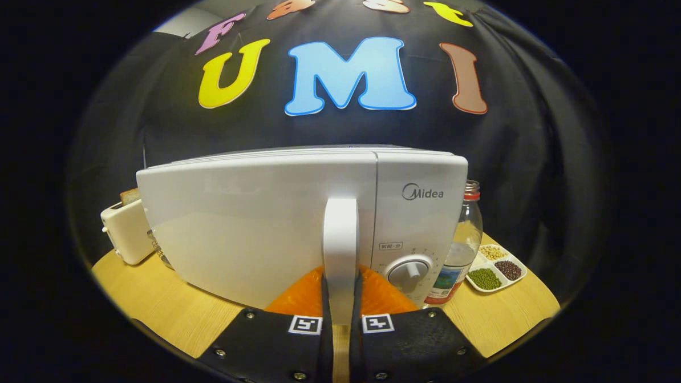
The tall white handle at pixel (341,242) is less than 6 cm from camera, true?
No
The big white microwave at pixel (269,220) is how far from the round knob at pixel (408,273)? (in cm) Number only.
12
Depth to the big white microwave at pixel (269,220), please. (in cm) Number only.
12
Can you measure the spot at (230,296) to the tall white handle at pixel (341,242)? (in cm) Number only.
20
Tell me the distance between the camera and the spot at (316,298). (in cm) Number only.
9
